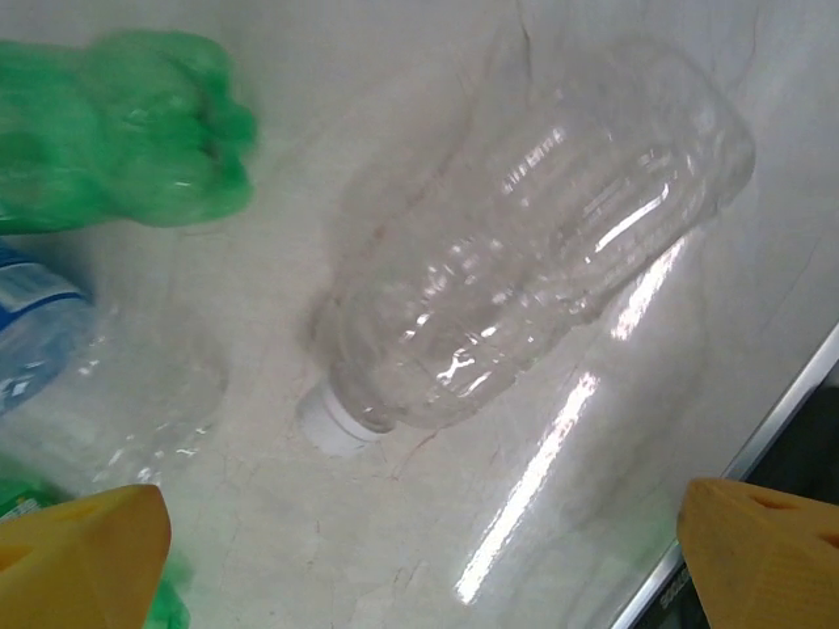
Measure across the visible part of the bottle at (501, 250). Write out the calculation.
Actual span ≈ 18.7 cm
Opposite edges: (302, 424), (704, 75)
Span in the image = sqrt((704 - 302)^2 + (424 - 75)^2) = 532 px
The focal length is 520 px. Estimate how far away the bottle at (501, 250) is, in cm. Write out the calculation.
Depth = focal length * actual span / span in the image = 520 * 18.7 / 532 = 18.3 cm
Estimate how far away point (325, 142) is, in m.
0.199
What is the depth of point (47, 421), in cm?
24.5
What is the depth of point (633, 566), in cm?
23.0
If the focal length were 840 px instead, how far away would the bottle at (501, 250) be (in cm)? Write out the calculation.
Depth = focal length * actual span / span in the image = 840 * 18.7 / 532 = 29.5 cm
